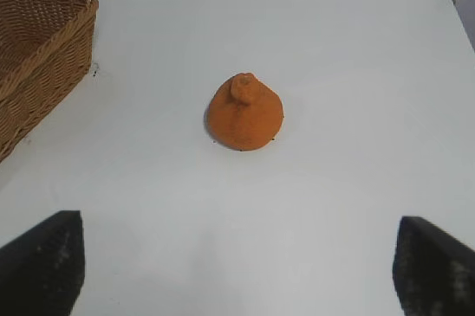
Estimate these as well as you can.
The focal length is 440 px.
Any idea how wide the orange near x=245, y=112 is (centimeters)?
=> 8.0 centimetres
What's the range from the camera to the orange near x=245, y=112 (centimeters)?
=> About 44.7 centimetres.
